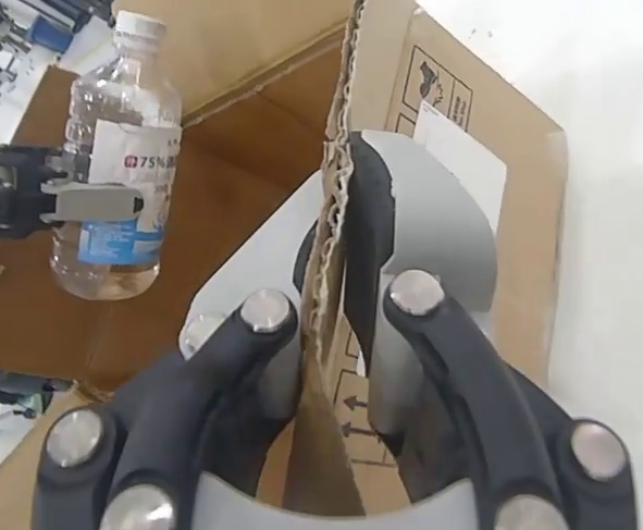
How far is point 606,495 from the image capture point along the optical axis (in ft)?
0.218

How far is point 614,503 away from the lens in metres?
0.066

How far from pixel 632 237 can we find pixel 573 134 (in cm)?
8.3

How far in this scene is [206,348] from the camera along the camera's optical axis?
81 mm

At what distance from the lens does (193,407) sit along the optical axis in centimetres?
7.3

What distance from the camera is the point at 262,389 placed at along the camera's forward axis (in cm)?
8.4

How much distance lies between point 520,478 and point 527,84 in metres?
0.359

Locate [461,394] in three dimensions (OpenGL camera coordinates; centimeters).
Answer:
(1.8, -1.8, -7.3)

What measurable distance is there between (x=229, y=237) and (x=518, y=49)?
0.278 meters

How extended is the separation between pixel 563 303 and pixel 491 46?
0.221m

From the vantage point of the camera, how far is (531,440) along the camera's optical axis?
6.9 centimetres

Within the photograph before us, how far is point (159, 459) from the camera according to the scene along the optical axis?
67 mm

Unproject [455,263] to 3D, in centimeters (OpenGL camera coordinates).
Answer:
(2.3, 0.0, -9.7)

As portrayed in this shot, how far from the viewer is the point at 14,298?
38.6 cm

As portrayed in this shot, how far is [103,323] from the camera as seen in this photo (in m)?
0.424

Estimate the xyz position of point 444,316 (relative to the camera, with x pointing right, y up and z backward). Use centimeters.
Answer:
(1.8, -0.8, -8.1)
